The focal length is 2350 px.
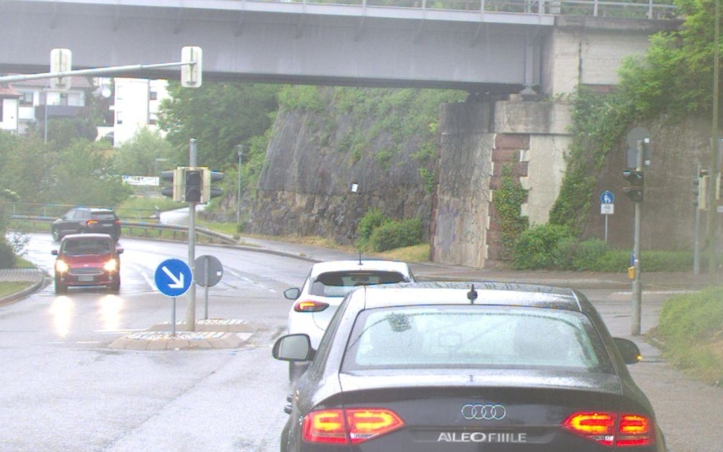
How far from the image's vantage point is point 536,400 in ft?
31.8

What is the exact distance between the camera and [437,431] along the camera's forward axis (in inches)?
381

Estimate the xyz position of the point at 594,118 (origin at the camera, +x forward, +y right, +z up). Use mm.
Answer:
(75659, 7536, 3436)

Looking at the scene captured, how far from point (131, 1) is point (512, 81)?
546 inches

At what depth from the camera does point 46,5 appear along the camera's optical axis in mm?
73209

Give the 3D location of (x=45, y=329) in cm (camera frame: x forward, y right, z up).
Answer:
(3563, -478, -155)

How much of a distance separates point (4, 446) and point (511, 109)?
193ft

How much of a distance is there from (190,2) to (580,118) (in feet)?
42.9

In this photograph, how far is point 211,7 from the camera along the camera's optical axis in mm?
74167

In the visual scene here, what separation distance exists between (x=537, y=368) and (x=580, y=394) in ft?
0.73

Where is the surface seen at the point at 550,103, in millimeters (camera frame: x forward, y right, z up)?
(75314, 6051, 3899)

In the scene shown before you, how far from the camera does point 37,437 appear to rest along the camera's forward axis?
1929 centimetres

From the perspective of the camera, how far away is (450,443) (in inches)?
379

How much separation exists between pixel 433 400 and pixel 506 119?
6823 centimetres

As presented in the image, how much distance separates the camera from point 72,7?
241ft

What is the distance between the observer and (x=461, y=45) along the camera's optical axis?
76.0m

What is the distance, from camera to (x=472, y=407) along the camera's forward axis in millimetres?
9708

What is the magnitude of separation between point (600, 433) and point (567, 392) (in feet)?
0.71
